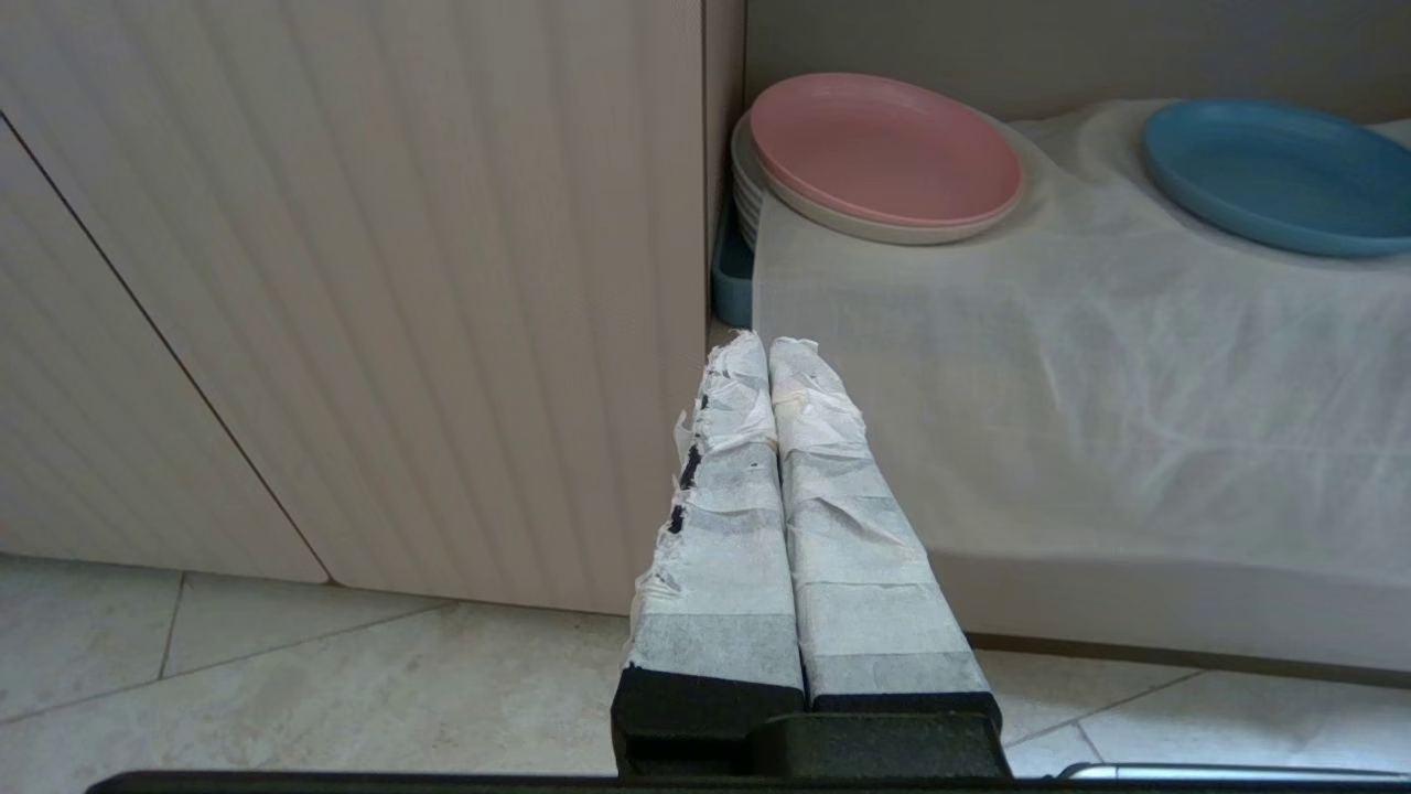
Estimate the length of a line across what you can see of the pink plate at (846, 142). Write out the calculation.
Physical size ≈ 20.1 cm
Opposite edges: (750, 121), (1023, 181)
Size in pixels = √((1023 - 750)² + (181 - 121)²) = 280 px
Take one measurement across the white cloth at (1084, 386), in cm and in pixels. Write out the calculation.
Physical size ≈ 38.9 cm
Opposite edges: (1073, 558), (1104, 104)
Size in pixels = √((1104 - 1073)² + (558 - 104)²) = 455 px
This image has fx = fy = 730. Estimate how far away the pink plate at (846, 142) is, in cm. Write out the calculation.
Distance from the camera = focal length · physical size / size in pixels = 730 · 20.1 / 280 = 52.4 cm
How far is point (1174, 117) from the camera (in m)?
0.581
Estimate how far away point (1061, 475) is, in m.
0.545
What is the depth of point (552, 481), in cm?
61.5
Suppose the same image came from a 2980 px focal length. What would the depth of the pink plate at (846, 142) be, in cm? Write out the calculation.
Distance from the camera = focal length · physical size / size in pixels = 2980 · 20.1 / 280 = 213.9 cm
